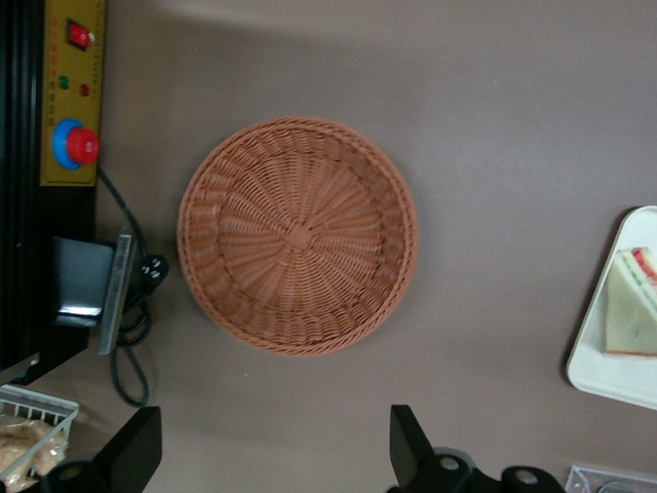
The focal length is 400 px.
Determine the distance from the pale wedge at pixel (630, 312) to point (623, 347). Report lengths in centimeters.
approximately 5.0 centimeters

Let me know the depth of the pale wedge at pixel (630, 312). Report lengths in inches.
approximately 21.0 inches

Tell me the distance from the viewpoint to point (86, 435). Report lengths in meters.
approximately 0.591 meters

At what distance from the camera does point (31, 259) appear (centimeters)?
approximately 42.7 centimeters

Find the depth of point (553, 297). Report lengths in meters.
approximately 0.540 meters

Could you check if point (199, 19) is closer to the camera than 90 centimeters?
yes

